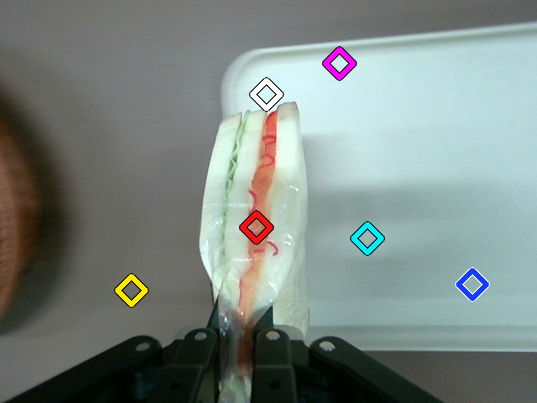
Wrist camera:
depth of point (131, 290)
327 mm
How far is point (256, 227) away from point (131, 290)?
241 mm
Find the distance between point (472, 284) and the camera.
287 mm
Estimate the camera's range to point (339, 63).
260 mm
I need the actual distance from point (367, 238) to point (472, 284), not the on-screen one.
102 mm
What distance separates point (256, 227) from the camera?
142 mm
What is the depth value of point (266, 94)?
271 mm
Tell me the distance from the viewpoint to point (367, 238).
287 mm
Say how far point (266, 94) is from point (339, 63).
63 mm
